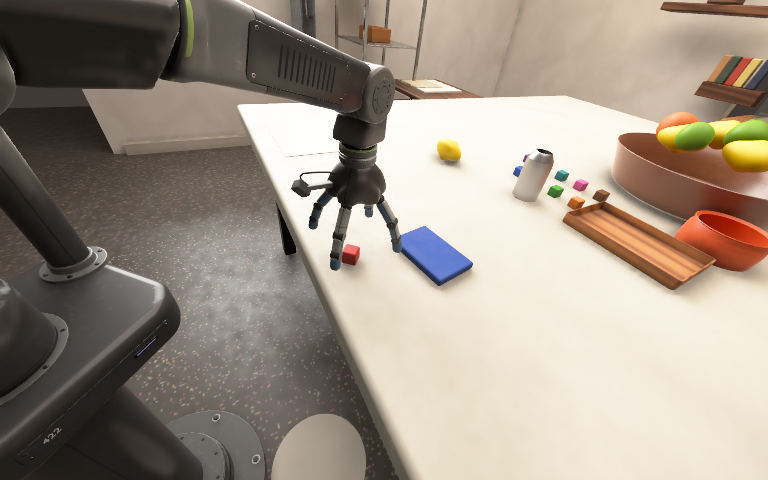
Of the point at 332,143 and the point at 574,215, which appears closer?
the point at 574,215

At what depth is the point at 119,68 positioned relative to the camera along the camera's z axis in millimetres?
182

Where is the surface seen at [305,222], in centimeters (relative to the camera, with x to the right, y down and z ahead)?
(-18.1, -4.0, 66.8)

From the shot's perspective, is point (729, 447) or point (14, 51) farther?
point (729, 447)

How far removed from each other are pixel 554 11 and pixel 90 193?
475.1 cm

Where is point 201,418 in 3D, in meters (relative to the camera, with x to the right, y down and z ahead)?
(-0.654, 0.639, 1.037)

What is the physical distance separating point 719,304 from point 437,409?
2.152 feet

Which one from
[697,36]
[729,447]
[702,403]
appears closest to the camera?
[729,447]

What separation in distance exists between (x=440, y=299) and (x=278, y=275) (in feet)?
4.391

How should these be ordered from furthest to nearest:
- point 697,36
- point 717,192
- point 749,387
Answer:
point 697,36 → point 717,192 → point 749,387

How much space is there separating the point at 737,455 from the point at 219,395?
138.8 cm

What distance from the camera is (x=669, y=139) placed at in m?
0.895

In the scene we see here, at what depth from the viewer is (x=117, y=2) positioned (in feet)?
0.510

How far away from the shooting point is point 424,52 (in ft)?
11.000

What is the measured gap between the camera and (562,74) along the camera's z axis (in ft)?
10.915

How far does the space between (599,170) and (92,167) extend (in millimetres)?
3459

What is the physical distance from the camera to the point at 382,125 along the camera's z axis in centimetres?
42.3

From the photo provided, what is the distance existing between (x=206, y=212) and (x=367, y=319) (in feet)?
6.636

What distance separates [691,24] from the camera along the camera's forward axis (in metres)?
2.386

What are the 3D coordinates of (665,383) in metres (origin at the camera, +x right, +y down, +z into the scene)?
(0.430, 0.219, 0.442)

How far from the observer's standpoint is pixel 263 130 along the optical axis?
3.556 ft

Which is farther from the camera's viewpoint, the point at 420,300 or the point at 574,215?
the point at 574,215

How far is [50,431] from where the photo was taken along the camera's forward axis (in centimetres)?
35.5
